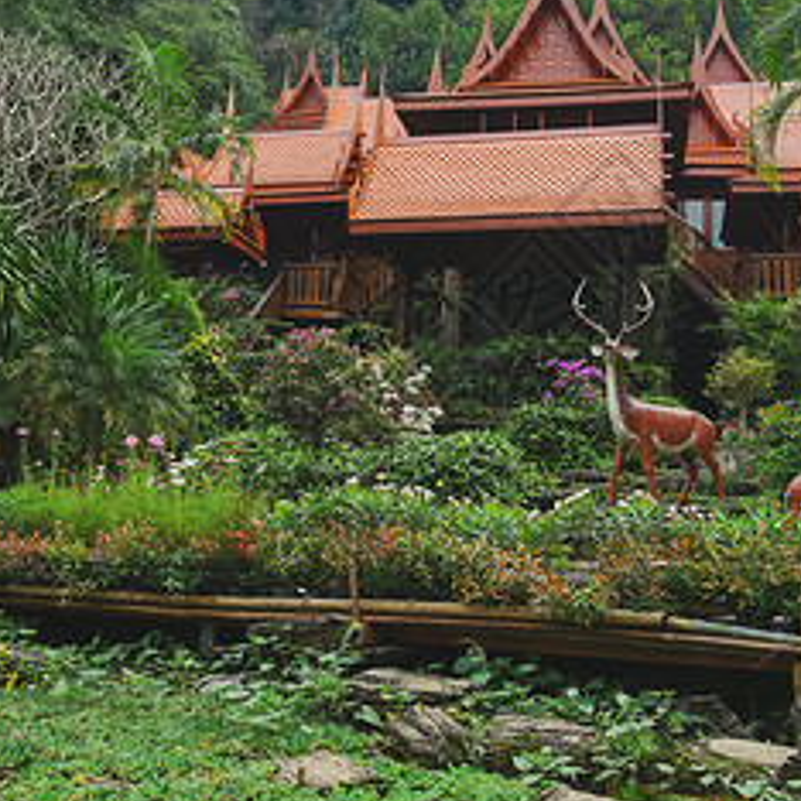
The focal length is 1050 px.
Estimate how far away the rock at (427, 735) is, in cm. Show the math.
Opposite edges: (386, 718), (471, 750)
Real span: about 41.1 cm
Apparent span = sqrt((471 - 386)^2 + (750 - 718)^2) = 91 px
Distance = focal length * real span / apparent span = 1050 * 41.1 / 91 = 474.2 cm
